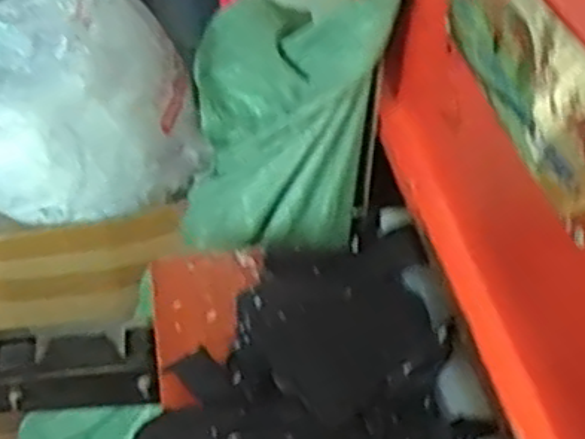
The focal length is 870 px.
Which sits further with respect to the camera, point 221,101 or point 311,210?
point 221,101

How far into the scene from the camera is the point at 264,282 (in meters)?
0.77

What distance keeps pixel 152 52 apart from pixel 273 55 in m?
0.60

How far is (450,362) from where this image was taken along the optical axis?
2.299 ft

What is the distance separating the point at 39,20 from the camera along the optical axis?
4.200 feet

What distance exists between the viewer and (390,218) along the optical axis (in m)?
0.84

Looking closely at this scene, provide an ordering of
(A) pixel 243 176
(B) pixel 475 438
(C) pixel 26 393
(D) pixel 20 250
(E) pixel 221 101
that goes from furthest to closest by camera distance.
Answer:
(D) pixel 20 250 > (E) pixel 221 101 > (A) pixel 243 176 > (C) pixel 26 393 > (B) pixel 475 438

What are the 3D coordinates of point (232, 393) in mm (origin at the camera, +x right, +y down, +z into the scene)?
(-45, 133, 667)

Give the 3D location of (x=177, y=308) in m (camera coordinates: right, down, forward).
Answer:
(-0.100, 0.078, 0.764)

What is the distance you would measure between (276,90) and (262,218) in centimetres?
13.9

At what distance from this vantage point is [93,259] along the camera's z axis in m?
1.43

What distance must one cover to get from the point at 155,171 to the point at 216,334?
0.74 meters

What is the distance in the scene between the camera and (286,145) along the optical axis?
826 millimetres

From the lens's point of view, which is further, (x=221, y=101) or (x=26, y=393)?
(x=221, y=101)

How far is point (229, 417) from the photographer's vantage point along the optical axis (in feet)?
2.15

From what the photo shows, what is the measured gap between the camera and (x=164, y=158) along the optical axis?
1466 mm

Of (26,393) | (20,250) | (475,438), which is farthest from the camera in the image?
(20,250)

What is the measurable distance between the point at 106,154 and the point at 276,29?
593 millimetres

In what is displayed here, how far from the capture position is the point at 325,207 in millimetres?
875

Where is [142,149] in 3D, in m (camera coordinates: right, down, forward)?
(-0.248, -0.115, 1.438)

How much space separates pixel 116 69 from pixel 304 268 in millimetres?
716

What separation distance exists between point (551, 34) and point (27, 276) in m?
1.08

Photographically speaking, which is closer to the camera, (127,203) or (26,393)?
(26,393)
